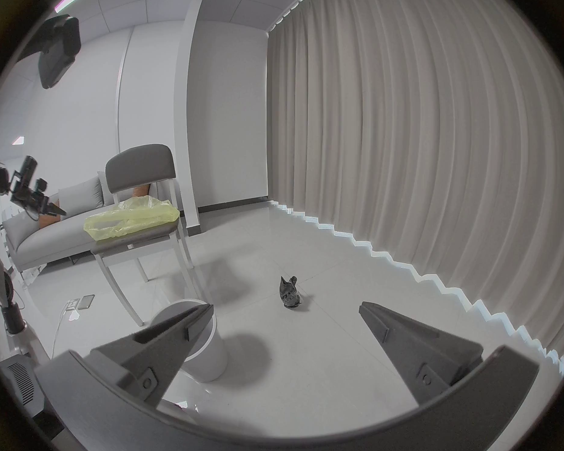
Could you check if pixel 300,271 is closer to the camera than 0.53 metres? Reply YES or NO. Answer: NO
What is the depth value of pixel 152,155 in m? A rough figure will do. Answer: 0.7 metres
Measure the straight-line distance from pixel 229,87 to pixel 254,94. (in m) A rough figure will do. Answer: 0.4 metres
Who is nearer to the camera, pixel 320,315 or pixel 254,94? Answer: Pixel 320,315
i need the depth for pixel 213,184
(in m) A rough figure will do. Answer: 2.1 metres
